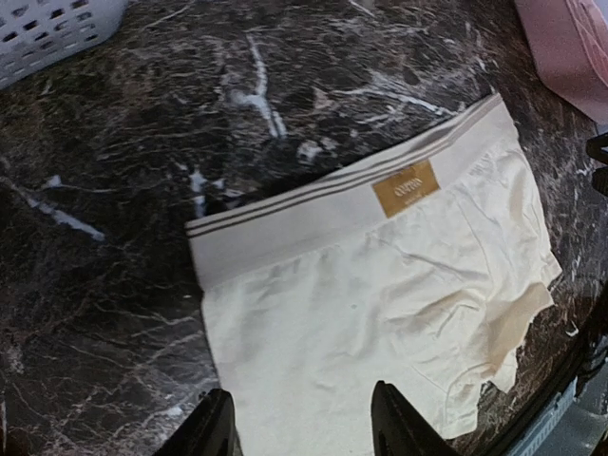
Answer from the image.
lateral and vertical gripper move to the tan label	Right: 0.062 meters; up: 0.027 meters.
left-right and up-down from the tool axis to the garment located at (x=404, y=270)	Right: 0.069 meters; down: 0.022 meters.
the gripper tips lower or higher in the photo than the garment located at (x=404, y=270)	Lower.
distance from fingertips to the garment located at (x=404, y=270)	0.137 meters.
